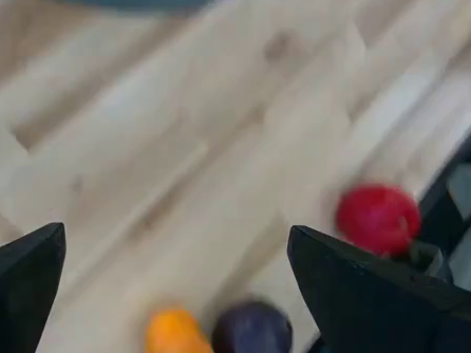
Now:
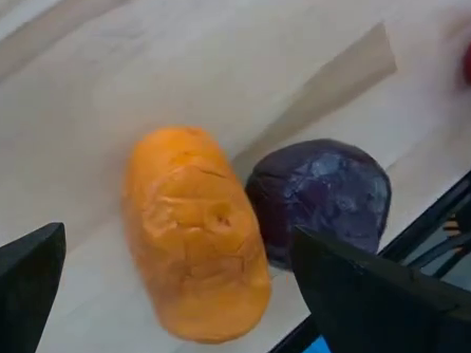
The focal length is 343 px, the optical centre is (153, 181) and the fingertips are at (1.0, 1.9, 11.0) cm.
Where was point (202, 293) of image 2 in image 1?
out of view
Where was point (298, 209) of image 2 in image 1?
[241, 348]
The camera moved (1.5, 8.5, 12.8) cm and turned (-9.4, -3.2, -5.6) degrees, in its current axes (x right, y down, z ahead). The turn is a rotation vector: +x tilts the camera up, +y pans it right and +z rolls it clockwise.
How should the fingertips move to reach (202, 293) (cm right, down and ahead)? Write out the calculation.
Same point in image 1: out of view, so can't triangulate
Depth by eye ≈ 11.8 cm
Right of the camera = (x - centre x) * depth / focal length = (202 - 153) * 11.8 / 343 = 1.7 cm
Down from the camera = (y - centre y) * depth / focal length = (293 - 181) * 11.8 / 343 = 3.9 cm
Offset = (right, down, depth) - fingertips = (1.7, 3.9, 11.8) - (1.0, 1.9, 11.0) = (0.7, 2.0, 0.8) cm
Would closing now pinch that exact spot? no
